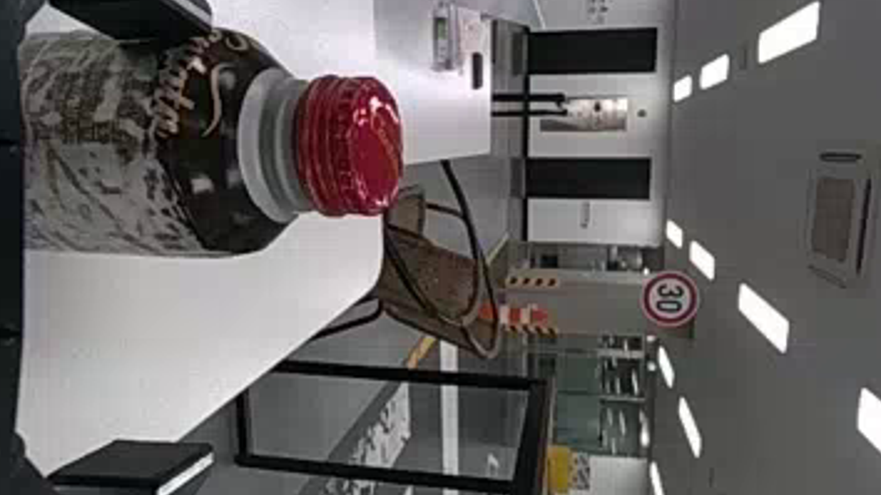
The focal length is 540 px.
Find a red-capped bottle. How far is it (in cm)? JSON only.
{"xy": [190, 145], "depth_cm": 12.7}
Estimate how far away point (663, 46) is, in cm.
802.6
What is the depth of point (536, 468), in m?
1.16
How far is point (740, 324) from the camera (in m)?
5.25
